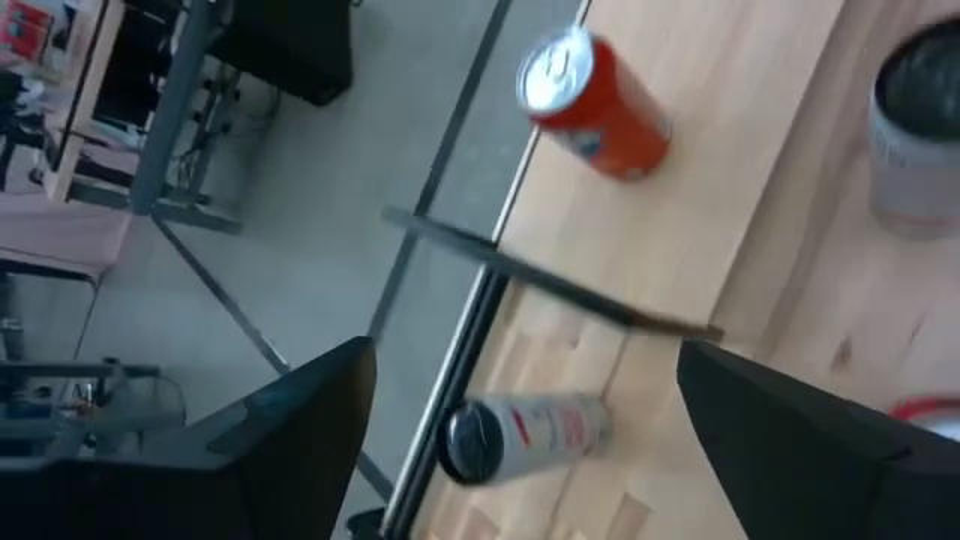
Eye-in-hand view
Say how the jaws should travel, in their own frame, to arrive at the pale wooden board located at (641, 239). right by 4.2 inches, down by 1.8 inches, forward by 10.2 inches
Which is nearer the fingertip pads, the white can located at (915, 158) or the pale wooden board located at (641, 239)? the white can
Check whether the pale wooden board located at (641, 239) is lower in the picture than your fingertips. no
